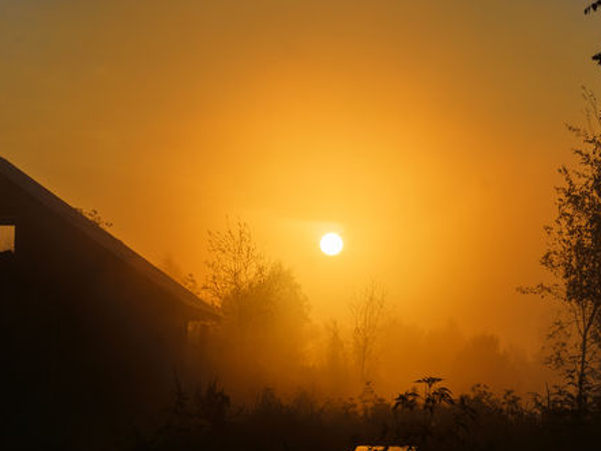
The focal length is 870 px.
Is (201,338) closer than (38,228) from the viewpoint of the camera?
No

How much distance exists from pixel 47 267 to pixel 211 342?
67.2ft

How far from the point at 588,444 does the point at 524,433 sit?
1.75 metres

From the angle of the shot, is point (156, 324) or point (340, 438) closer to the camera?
point (340, 438)

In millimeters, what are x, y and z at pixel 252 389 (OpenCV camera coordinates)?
(-2168, 7327, 39518)

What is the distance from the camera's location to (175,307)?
996 inches

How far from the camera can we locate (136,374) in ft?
81.0

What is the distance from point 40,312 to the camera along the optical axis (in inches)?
971

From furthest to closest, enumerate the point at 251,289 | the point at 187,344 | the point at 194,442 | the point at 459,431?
the point at 251,289, the point at 187,344, the point at 459,431, the point at 194,442

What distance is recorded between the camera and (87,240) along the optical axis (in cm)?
2454

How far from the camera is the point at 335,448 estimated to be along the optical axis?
19.4 metres

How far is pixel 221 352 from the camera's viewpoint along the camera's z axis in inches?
1855

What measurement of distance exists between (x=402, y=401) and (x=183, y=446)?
19.6 ft

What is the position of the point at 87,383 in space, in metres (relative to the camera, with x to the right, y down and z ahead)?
(-5.99, 4.46, 24.40)

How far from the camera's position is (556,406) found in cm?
2401

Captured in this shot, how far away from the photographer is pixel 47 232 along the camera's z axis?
980 inches

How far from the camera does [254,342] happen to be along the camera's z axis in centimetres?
5229

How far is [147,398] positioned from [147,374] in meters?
0.68

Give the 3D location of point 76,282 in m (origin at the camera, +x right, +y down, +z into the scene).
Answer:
(-6.39, 1.64, 24.65)

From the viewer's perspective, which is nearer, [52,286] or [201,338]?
[52,286]

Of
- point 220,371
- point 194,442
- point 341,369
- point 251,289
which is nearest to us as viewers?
point 194,442

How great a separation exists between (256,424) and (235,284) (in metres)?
30.3

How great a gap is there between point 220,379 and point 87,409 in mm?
16405
